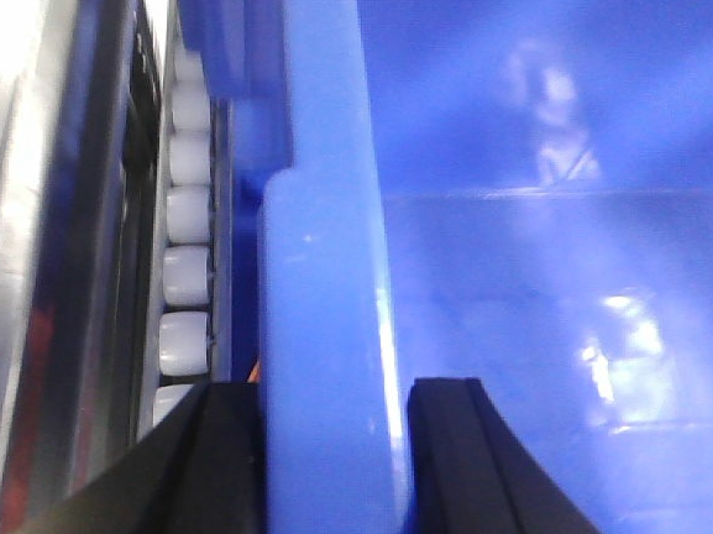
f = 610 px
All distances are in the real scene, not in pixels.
Point (200, 188) and point (347, 1) are 21.3 cm apart.
In the real scene, point (685, 278) and point (188, 85) are separated by 28.7 cm, point to point.
distance from point (225, 317) to point (460, 52) is roughly 14.5 cm
